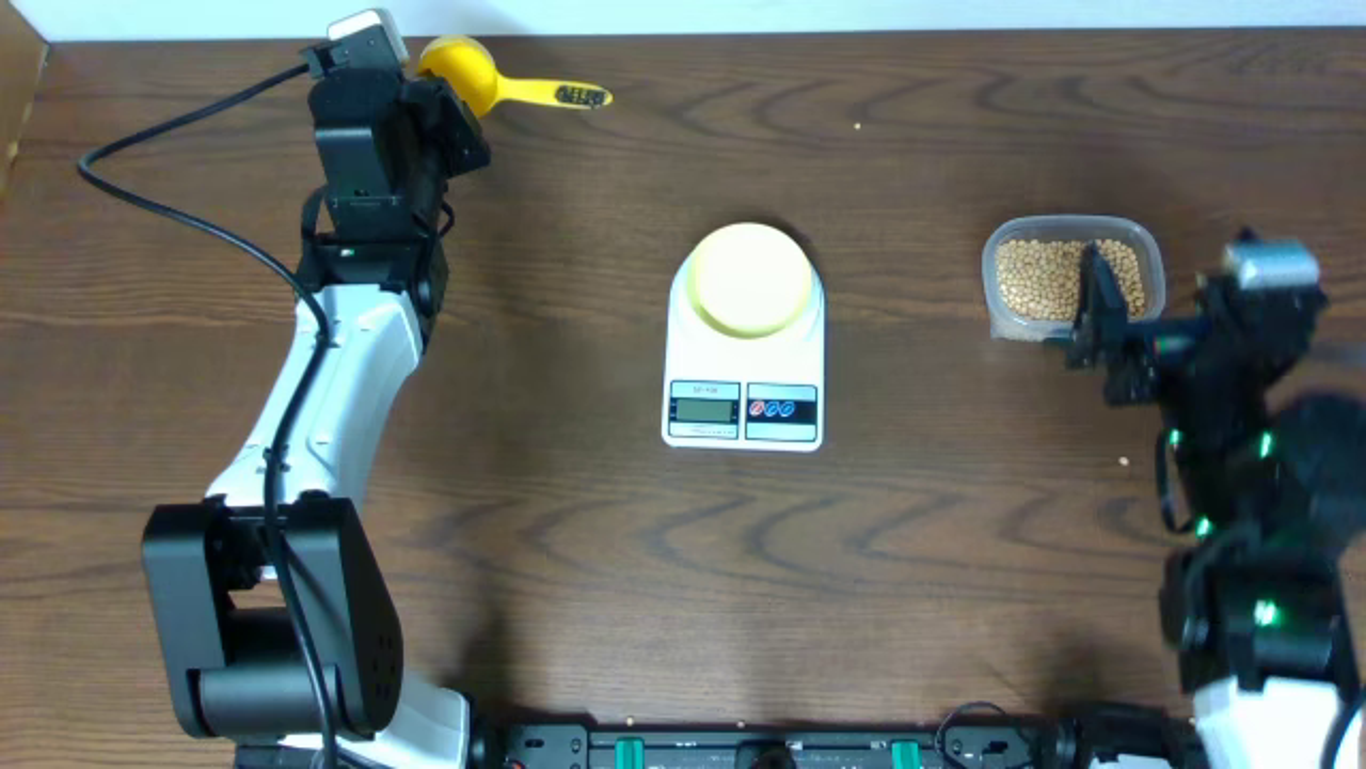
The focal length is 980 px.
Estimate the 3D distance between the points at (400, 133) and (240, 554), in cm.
28.3
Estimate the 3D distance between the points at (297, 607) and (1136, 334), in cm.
48.2
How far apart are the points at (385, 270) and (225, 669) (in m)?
0.252
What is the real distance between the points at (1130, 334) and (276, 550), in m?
0.492
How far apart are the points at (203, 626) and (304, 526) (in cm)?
6.9
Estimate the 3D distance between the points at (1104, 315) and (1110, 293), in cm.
2.2
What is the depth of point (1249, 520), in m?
0.521
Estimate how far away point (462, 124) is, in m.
0.722
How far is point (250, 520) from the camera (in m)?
0.460
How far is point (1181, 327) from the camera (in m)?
0.576
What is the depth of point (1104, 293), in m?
0.597
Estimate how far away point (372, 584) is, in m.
0.477
